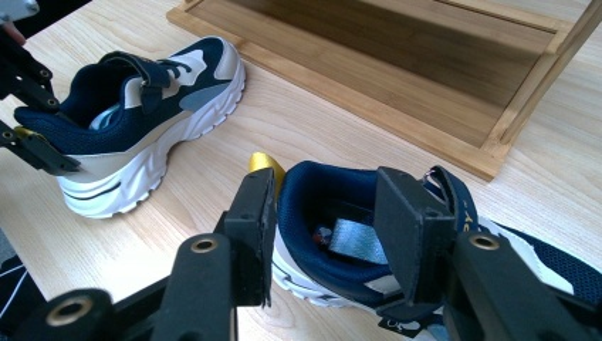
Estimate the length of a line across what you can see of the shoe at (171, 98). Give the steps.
Actual size ≈ 18.3 cm
Edges: (75, 158), (239, 57)
Size in pixels = √((239 - 75)² + (158 - 57)²) = 193 px
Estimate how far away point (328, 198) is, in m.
0.20
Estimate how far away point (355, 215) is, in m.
0.20
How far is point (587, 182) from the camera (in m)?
0.25
